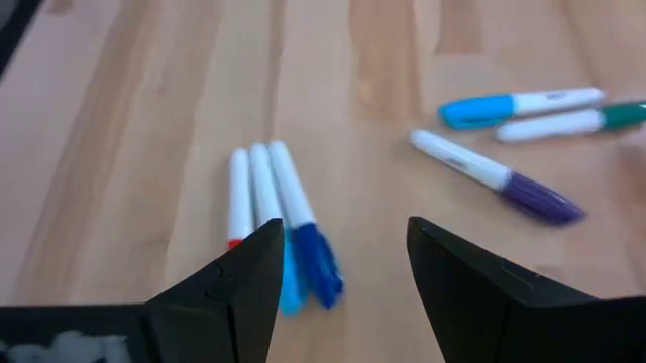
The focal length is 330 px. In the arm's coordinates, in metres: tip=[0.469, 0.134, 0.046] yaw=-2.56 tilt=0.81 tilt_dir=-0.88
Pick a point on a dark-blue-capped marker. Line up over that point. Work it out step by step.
Dark-blue-capped marker: at (315, 256)
Going straight down, the gripper lands at: (354, 265)
Offset right in the picture ≈ -0.018 m
Offset up in the picture ≈ 0.002 m
Picture right, in the arm's axes = (cos(yaw), sin(yaw)) = (cos(-2.56), sin(-2.56)) = (-0.836, -0.549)
Picture up, in the arm's axes = (-sin(yaw), cos(yaw)) = (0.549, -0.836)
Move = offset right × picture right + offset up × picture up = -0.018 × (-0.836, -0.549) + 0.002 × (0.549, -0.836) = (0.016, 0.008) m
Target = tip + move = (0.469, 0.134) + (0.016, 0.008) = (0.485, 0.142) m
Distance to move = √(0.016² + 0.008²) = 0.018 m
Already lined up (within 0.02 m)? 0.018 < 0.02, so yes
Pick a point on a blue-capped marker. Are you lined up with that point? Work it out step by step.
Blue-capped marker: at (476, 112)
Going straight down, the gripper lands at: (354, 265)
Offset right in the picture ≈ 0.068 m
Offset up in the picture ≈ 0.078 m
Picture right, in the arm's axes = (cos(yaw), sin(yaw)) = (cos(-2.56), sin(-2.56)) = (-0.836, -0.549)
Picture up, in the arm's axes = (-sin(yaw), cos(yaw)) = (0.549, -0.836)
Move = offset right × picture right + offset up × picture up = 0.068 × (-0.836, -0.549) + 0.078 × (0.549, -0.836) = (-0.014, -0.103) m
Target = tip + move = (0.469, 0.134) + (-0.014, -0.103) = (0.455, 0.031) m
Distance to move = √((-0.014)² + (-0.103)²) = 0.104 m
Lined up (within 0.02 m)? 0.104 ≥ 0.02, so no
